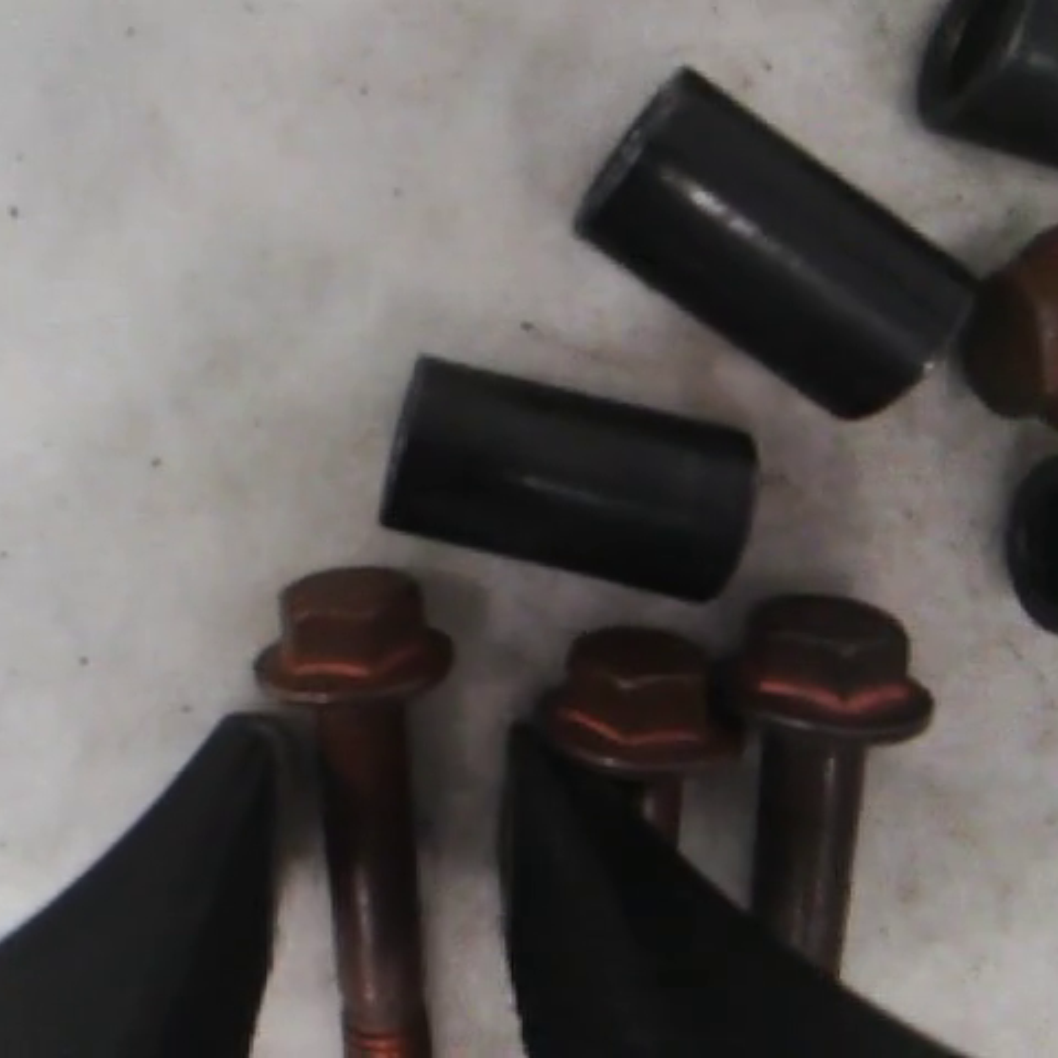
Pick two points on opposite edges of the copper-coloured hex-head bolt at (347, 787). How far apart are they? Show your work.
True size ≈ 4.1 cm
Edges: (338, 961), (359, 569)
Size in the image = sqrt((359 - 338)^2 + (961 - 569)^2) = 393 px
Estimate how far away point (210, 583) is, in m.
0.117
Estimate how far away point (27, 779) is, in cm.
12.0
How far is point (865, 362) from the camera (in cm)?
9.8
